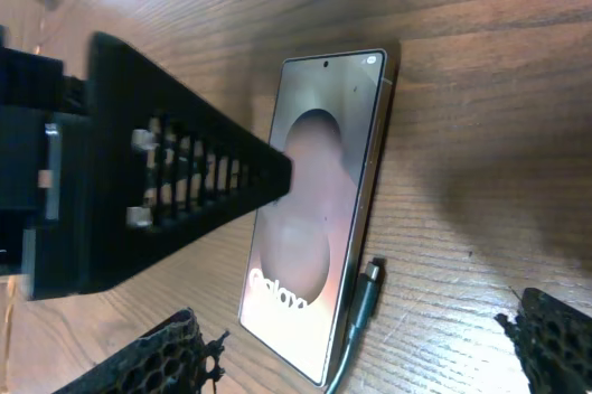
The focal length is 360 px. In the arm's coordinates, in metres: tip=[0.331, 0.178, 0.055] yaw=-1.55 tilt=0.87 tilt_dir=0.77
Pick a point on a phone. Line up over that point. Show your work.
Phone: at (335, 85)
Going straight down, the gripper lands at: (451, 307)
Gap right in the image: about -0.051 m
Gap up in the image: about 0.107 m
Image right, in the arm's axes = (cos(yaw), sin(yaw)) = (cos(-1.55), sin(-1.55)) = (0.021, -1.000)
Image up, in the arm's axes = (-sin(yaw), cos(yaw)) = (1.000, 0.021)
Move = gap right * image right + gap up * image up = -0.051 * (0.021, -1.000) + 0.107 * (1.000, 0.021) = (0.106, 0.053) m
Goal = tip + move = (0.331, 0.178) + (0.106, 0.053) = (0.437, 0.231) m
Distance to move = sqrt(0.106^2 + 0.053^2) = 0.119 m
Lined up to begin with (within 0.02 m)? 0.119 >= 0.02, so no
